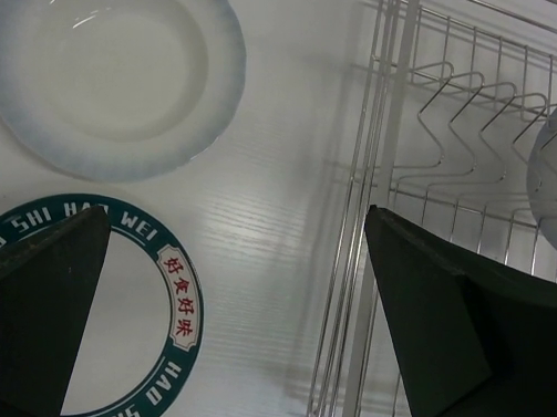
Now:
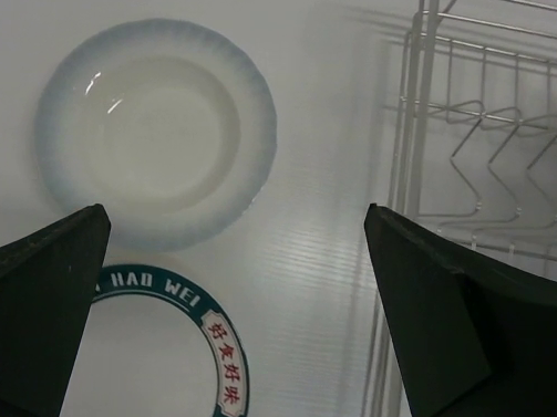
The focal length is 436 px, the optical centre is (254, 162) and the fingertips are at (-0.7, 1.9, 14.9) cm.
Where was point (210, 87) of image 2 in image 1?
[180, 20]
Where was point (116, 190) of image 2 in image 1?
[73, 115]
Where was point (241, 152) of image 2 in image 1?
[208, 89]
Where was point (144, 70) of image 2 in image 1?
out of view
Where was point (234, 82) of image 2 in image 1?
[205, 17]
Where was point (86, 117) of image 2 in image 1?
[43, 35]
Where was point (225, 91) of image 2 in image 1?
[195, 25]
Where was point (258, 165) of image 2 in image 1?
[225, 103]
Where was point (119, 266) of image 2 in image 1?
[73, 195]
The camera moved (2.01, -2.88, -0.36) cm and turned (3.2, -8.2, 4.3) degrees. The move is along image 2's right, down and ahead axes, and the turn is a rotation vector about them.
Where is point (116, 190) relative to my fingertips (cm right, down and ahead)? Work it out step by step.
Match in image 1: (73, 115)
Lens distortion: small
With the camera's turn undone = (73, 115) rotated by (-3.2, 8.2, -4.3) degrees = (141, 152)
Parallax in y = 152 − 190 = -38 px
Pixels from centre = 152 − 162 = -10 px
Depth = (focal length × move down − pixels from centre × move ahead) / parallax = (436 × (-2.88) − (-10) × (-0.36)) / (-38) = (-1255.68 − 3.6) / (-38) = -1259.28 / (-38) = 33.1 cm
Right of the camera = (x − centre x) × depth / focal length = (116 − 254) × 33.1 / 436 = -10.5 cm
Down from the camera = (y − centre y) × depth / focal length = (190 − 162) × 33.1 / 436 = 2.1 cm
Offset = (right, down, depth) − fingertips = (-10.5, 2.1, 33.1) − (-0.7, 1.9, 14.9) = (-9.8, 0.2, 18.2) cm
Between the fingers? no
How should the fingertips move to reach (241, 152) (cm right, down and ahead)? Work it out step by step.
Match in image 1: (208, 89)
Lens distortion: small
With the camera's turn undone = (208, 89) rotated by (-3.2, 8.2, -4.3) degrees = (266, 115)
Parallax in y = 115 − 152 = -37 px
Pixels from centre = 115 − 162 = -47 px
Depth = (focal length × move down − pixels from centre × move ahead) / parallax = (436 × (-2.88) − (-47) × (-0.36)) / (-37) = (-1255.68 − 16.92) / (-37) = -1272.6 / (-37) = 34.4 cm
Right of the camera = (x − centre x) × depth / focal length = (241 − 254) × 34.4 / 436 = -1.0 cm
Down from the camera = (y − centre y) × depth / focal length = (152 − 162) × 34.4 / 436 = -0.8 cm
Offset = (right, down, depth) − fingertips = (-1.0, -0.8, 34.4) − (-0.7, 1.9, 14.9) = (-0.3, -2.7, 19.5) cm
Between the fingers? no
